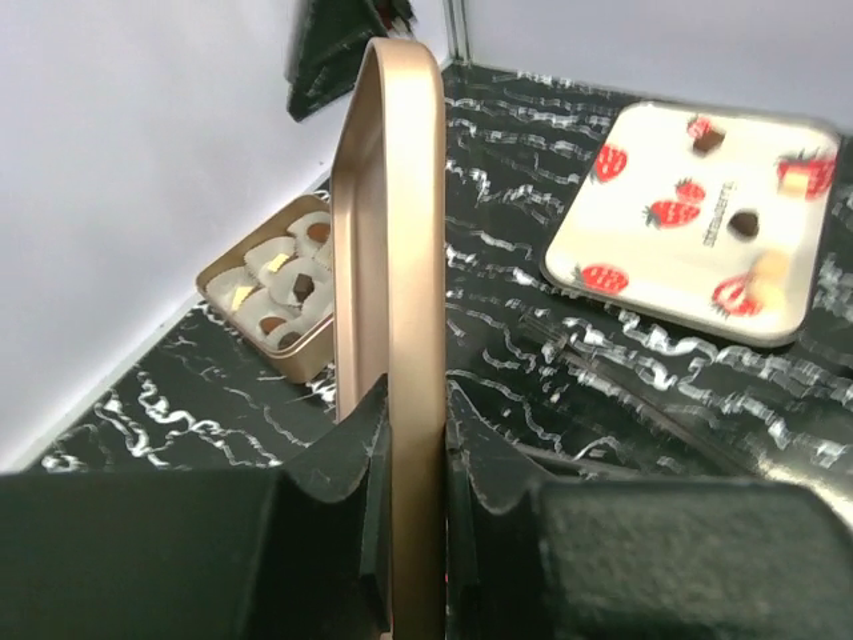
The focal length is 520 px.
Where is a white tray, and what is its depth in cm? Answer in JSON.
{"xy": [668, 260], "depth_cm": 56.7}
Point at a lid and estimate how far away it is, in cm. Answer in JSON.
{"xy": [404, 216], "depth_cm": 10.5}
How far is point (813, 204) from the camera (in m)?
0.57
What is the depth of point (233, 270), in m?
0.63
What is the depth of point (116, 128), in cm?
53.2
